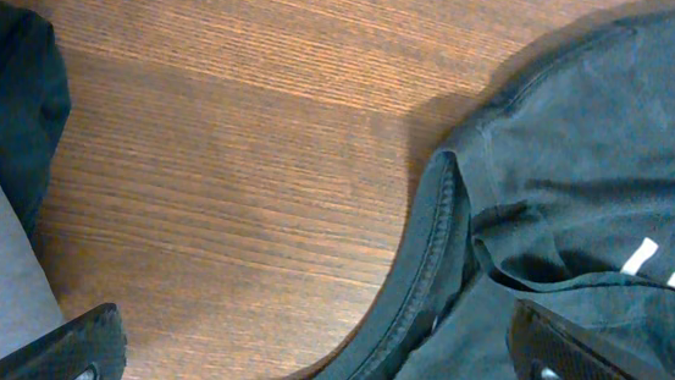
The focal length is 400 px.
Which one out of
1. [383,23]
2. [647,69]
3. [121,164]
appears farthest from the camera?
[647,69]

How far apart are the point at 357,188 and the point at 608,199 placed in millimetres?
167

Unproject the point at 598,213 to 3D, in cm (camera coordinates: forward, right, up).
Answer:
(26.3, 16.9, -1.5)

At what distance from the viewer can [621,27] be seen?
25.7cm

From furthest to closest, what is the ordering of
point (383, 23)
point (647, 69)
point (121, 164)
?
point (647, 69), point (383, 23), point (121, 164)

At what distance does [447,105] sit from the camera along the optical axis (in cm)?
24.7

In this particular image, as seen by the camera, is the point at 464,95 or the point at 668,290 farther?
the point at 668,290

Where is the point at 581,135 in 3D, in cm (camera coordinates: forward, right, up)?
(26.0, 15.7, 3.5)

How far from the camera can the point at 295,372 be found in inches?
9.29

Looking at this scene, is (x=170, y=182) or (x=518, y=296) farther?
(x=518, y=296)

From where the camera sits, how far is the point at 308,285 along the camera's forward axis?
0.773 ft

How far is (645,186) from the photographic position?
10.59 inches

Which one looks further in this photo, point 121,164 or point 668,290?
point 668,290

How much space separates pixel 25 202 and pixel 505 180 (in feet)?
0.861

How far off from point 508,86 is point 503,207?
0.076m

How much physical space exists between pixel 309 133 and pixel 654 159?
0.755ft

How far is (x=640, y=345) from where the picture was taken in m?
0.271

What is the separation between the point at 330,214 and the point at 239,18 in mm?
125

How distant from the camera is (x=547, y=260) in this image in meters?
0.257

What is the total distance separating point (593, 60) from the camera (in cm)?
25.4

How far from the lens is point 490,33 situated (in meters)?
0.251

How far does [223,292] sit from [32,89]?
0.140 m

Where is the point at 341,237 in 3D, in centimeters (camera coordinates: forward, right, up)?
(23.8, 0.2, -2.8)
